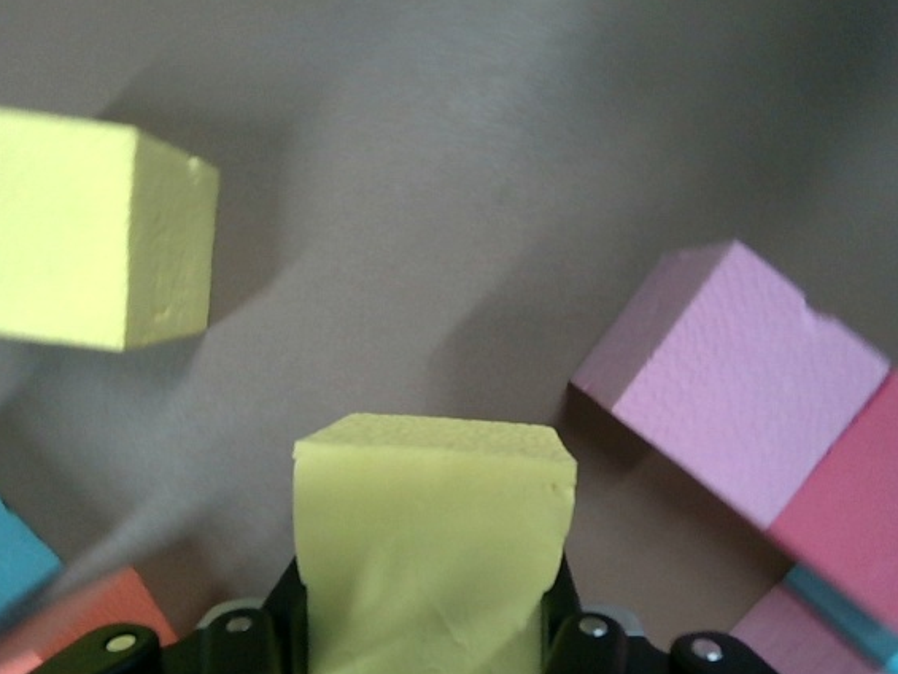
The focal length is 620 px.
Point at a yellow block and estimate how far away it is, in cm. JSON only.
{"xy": [86, 216], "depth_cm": 16.0}
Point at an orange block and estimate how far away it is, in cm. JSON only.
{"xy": [118, 598], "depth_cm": 21.8}
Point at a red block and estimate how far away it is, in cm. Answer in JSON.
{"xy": [881, 519], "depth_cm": 18.5}
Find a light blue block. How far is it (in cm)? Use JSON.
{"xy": [5, 561], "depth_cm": 21.2}
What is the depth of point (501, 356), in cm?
23.3
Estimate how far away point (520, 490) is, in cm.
12.5
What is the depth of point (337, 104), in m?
0.220
